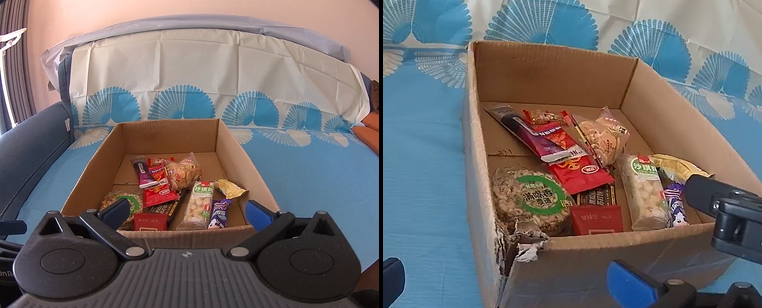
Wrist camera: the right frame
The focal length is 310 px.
Relative to the camera, pixel column 385, row 21 is deeper than pixel column 508, row 125 by 4.1 inches.
In this image, the depth of pixel column 553, row 60 is roughly 18.2 inches.
Measured from the camera, pixel column 470, row 58 is 14.0 inches away.
The 3D distance between pixel column 665, row 10 and pixel column 578, row 294 comes to 29.8 inches.
The estimated depth of pixel column 704, row 10 from the camera is 30.6 inches.
